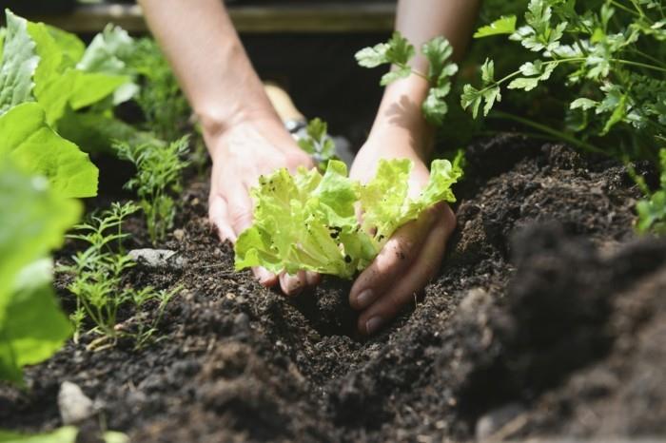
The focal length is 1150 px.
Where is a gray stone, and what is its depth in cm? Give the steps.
Location: (497, 420)
Opposite edges: (477, 434), (520, 405)
Span in pixels = sqrt((520 - 477)^2 + (434 - 405)^2) = 52 px
Real span ≈ 3.5 cm
Depth = focal length * real span / span in pixels = 1150 * 3.5 / 52 = 77.4 cm
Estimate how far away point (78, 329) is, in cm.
90.3
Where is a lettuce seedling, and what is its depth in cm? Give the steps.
Location: (332, 219)
Opposite edges: (235, 247), (460, 177)
Span in pixels = sqrt((460 - 235)^2 + (247 - 177)^2) = 236 px
Real span ≈ 19.3 cm
Depth = focal length * real span / span in pixels = 1150 * 19.3 / 236 = 94.0 cm
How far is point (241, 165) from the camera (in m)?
1.075
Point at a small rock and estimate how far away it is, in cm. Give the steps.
Location: (157, 259)
Opposite edges: (127, 254), (184, 261)
Span in pixels = sqrt((184 - 127)^2 + (261 - 254)^2) = 57 px
Real span ≈ 5.0 cm
Depth = focal length * real span / span in pixels = 1150 * 5.0 / 57 = 100.9 cm
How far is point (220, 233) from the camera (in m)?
1.055
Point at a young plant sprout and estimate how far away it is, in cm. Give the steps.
Location: (107, 280)
Opposite edges: (96, 216), (119, 336)
Span in pixels = sqrt((119 - 96)^2 + (336 - 216)^2) = 122 px
Real span ≈ 9.7 cm
Depth = focal length * real span / span in pixels = 1150 * 9.7 / 122 = 91.4 cm
